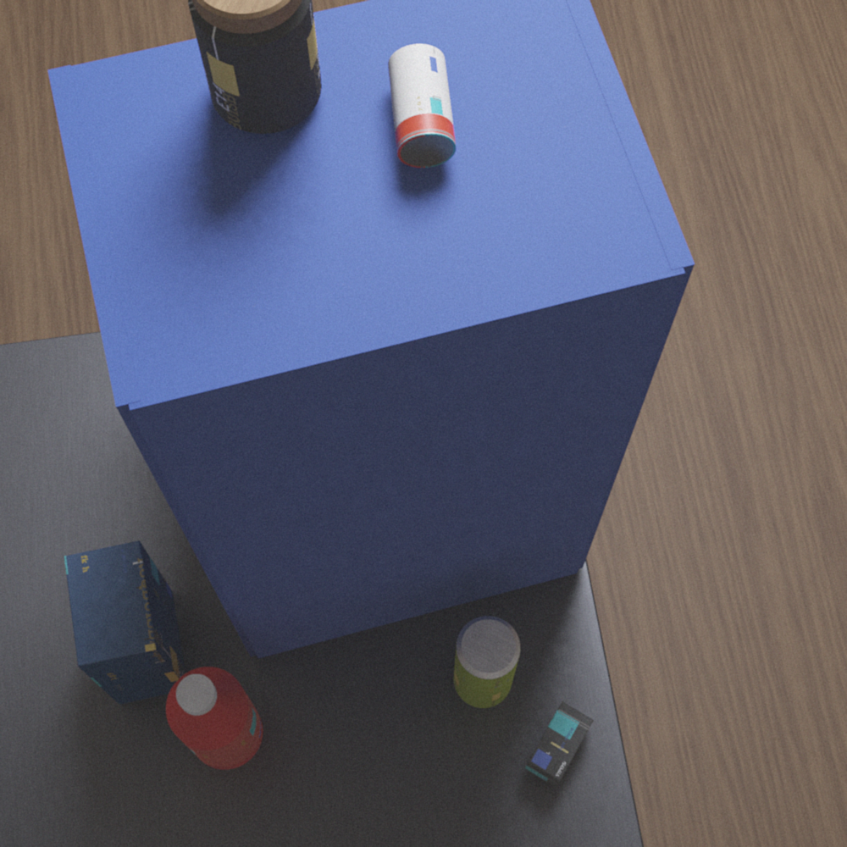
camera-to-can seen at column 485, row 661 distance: 1113mm
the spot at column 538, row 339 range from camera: 770mm
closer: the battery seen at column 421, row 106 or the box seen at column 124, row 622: the battery
